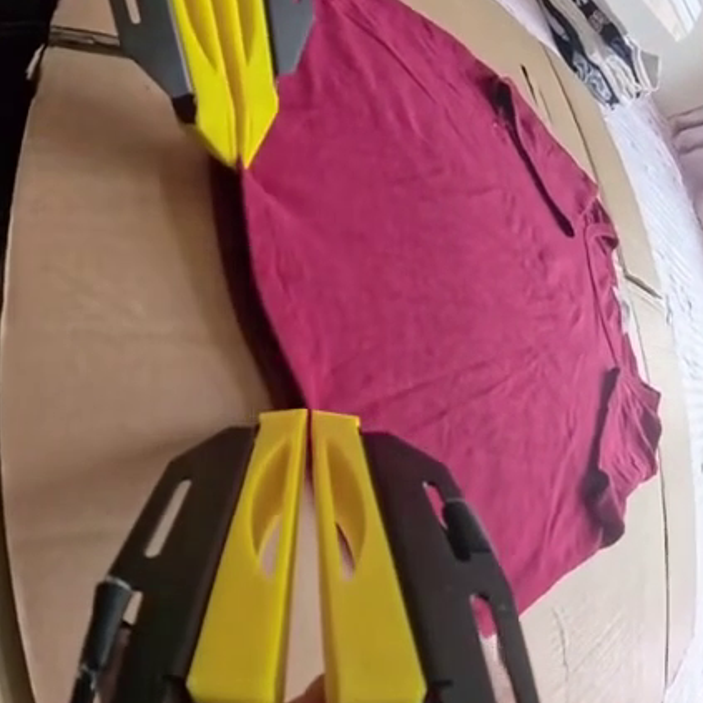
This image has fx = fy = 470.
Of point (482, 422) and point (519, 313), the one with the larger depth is point (519, 313).
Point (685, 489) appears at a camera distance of 0.999 m.
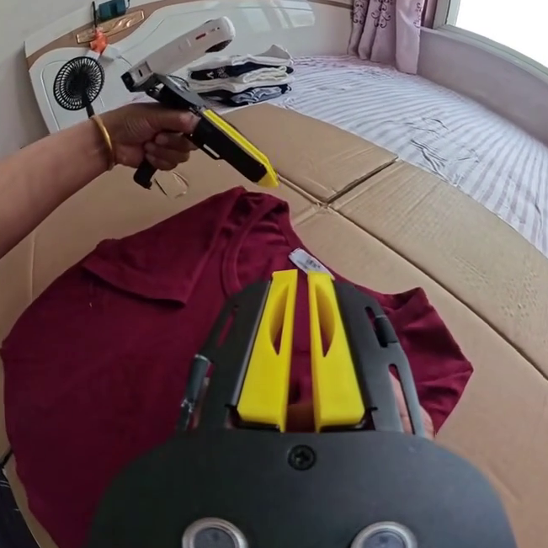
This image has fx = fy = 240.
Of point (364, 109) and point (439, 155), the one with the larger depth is point (364, 109).
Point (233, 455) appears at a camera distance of 0.046 m.
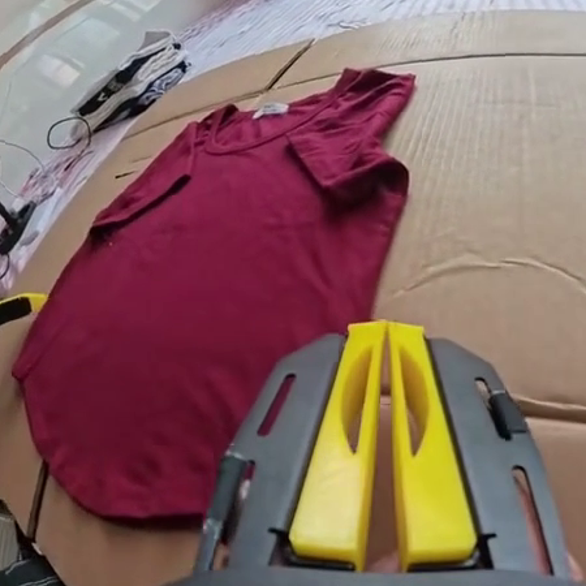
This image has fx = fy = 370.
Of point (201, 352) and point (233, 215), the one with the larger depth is point (233, 215).
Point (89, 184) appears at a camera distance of 1.125 m.
